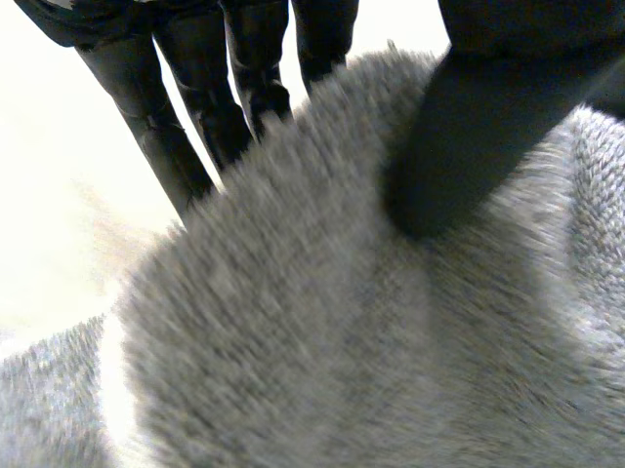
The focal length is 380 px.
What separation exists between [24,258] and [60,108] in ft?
0.84

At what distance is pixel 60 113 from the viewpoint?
630mm

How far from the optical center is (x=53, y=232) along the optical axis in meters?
0.58

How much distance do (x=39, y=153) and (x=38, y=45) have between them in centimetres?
19.8

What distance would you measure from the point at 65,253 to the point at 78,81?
30.3cm

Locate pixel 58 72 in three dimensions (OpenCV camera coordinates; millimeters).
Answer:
(-433, -280, 644)

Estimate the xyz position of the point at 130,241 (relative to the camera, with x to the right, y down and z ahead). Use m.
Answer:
(-0.302, 0.007, 0.630)

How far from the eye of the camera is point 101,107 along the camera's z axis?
2.170 ft

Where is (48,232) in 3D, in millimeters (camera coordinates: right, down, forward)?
(-406, -7, 582)

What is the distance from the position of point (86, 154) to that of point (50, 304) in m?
0.25

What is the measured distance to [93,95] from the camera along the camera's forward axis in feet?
2.17

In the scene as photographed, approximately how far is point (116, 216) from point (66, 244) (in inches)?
3.27

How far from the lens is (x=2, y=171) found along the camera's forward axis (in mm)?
575

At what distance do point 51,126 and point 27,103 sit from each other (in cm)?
4.8

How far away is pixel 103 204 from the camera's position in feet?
2.05

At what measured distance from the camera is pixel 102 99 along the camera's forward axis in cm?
66.5

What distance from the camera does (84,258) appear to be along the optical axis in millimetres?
594

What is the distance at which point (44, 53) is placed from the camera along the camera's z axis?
2.108 feet
